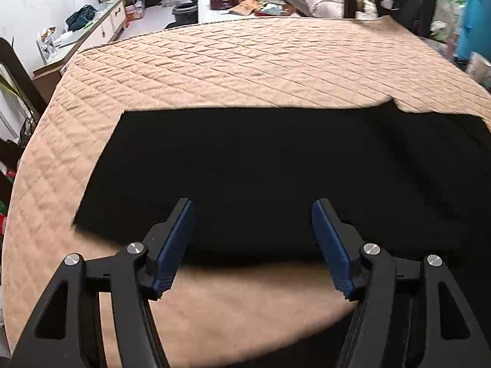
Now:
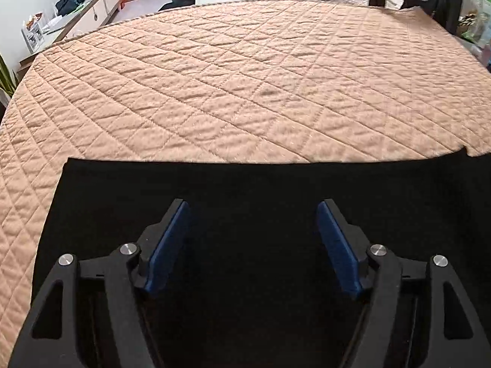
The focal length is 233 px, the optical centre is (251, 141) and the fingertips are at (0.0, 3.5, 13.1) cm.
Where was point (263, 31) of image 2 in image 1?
[254, 40]
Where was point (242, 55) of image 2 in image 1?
[240, 55]
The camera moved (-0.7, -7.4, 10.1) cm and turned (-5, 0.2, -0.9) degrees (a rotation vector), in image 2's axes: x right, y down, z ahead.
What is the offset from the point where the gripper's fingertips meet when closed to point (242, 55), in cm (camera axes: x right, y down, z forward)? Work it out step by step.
In image 1: (240, 55)
Lens distortion: too large to triangulate
Estimated depth ≈ 22.8 cm
Right of the camera ≈ -0.9 cm
Down from the camera ≈ -8.8 cm
From the fingertips = (right, down, depth) − fingertips = (-0.9, -8.8, 22.8) − (0.0, 3.5, 13.1) = (-0.9, -12.3, 9.7) cm
Would the fingertips close on that exact spot? no
